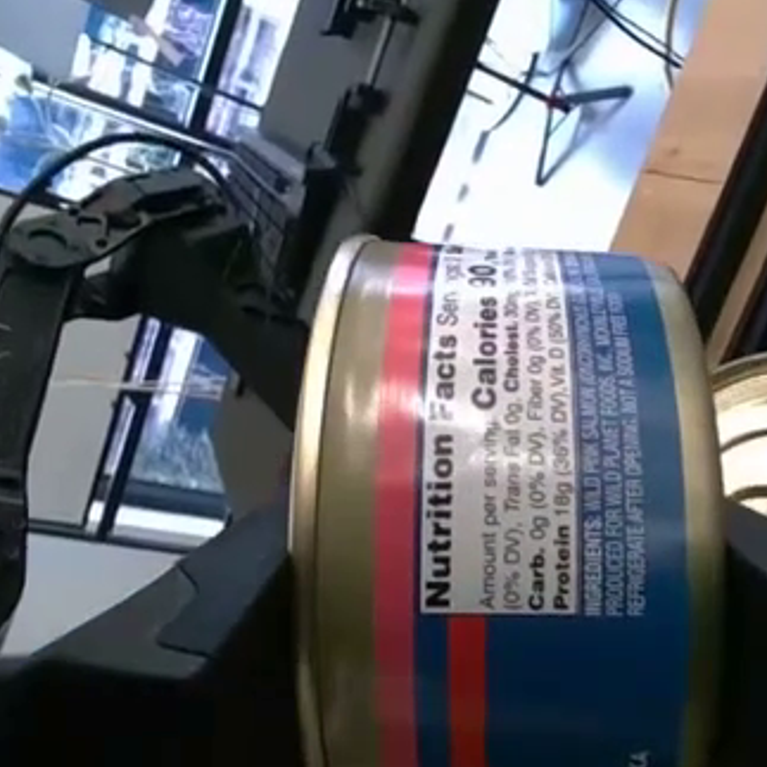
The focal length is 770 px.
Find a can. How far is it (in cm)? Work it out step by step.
Location: (511, 523)
Edges: (293, 515), (720, 515)
Size in pixels = 720 − 293 = 427 px
Actual size ≈ 4.3 cm
Distance from the camera = focal length × actual size / size in pixels = 770 × 4.3 / 427 = 7.8 cm
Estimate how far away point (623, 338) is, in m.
0.085
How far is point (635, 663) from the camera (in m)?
0.074
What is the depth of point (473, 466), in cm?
7.8
